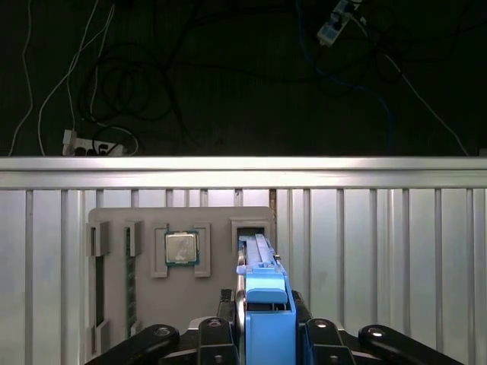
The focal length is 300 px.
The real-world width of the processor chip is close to 3 cm.
